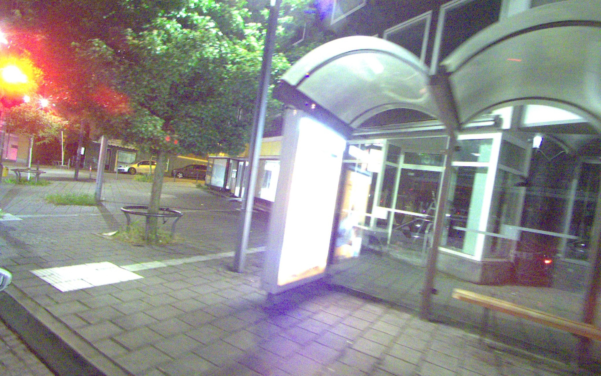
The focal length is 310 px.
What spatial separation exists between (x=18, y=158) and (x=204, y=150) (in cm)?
3470

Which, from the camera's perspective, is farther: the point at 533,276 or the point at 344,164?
the point at 533,276

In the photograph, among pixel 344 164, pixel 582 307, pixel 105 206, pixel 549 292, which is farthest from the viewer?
pixel 105 206

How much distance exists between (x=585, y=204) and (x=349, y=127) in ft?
24.9

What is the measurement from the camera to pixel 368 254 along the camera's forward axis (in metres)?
7.64

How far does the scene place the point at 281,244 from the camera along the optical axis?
765cm

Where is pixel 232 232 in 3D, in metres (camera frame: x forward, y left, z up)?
(8.45, 1.90, -0.94)

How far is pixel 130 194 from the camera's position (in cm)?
1437

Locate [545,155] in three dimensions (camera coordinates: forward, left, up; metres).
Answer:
(6.60, -5.21, 0.83)

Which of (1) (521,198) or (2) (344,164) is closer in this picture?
(2) (344,164)

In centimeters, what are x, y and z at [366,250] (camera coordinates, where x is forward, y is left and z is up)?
(827, -172, -138)

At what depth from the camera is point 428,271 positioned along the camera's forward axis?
6782 millimetres

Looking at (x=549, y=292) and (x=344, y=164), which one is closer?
(x=344, y=164)

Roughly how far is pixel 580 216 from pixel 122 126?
10740 millimetres

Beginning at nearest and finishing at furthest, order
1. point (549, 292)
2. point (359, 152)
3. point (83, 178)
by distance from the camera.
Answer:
point (549, 292) → point (359, 152) → point (83, 178)

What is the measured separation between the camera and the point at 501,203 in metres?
7.15

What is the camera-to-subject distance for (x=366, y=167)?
971cm

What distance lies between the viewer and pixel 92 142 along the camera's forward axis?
104ft

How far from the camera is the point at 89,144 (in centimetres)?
3171

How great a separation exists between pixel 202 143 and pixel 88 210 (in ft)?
17.7

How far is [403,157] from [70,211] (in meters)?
9.60

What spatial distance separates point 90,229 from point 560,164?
10468 mm

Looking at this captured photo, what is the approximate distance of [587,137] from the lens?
641 centimetres
